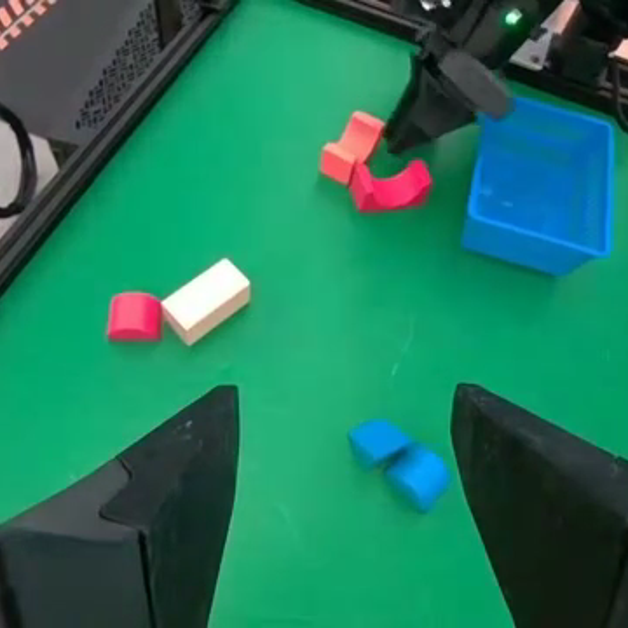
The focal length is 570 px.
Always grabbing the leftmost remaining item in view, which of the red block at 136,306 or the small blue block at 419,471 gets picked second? the small blue block
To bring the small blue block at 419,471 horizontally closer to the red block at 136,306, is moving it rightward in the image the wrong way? yes
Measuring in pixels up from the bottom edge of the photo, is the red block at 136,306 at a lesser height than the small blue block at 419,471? no
